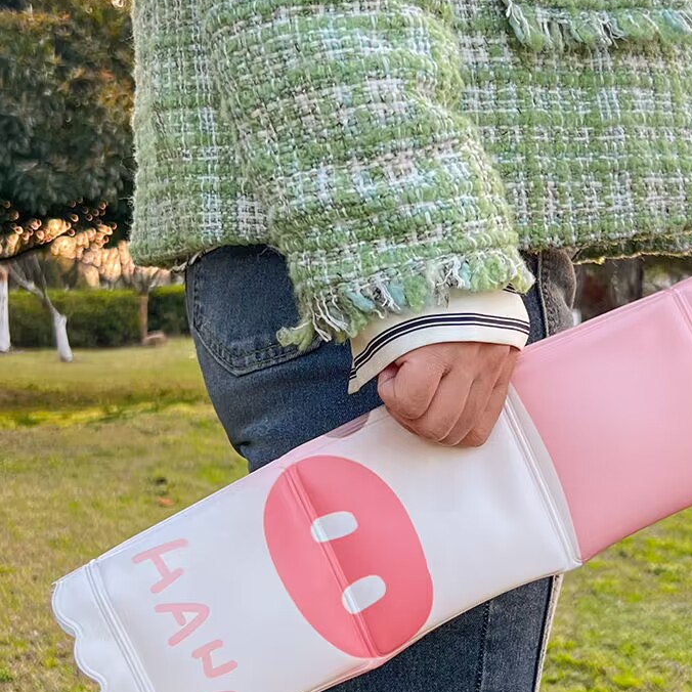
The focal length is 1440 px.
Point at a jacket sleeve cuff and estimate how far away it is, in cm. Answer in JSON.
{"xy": [438, 330], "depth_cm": 92.3}
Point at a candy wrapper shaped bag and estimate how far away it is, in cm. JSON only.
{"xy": [417, 524], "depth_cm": 100.8}
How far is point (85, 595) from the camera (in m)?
1.00
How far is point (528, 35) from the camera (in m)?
1.02
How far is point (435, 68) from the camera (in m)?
0.95
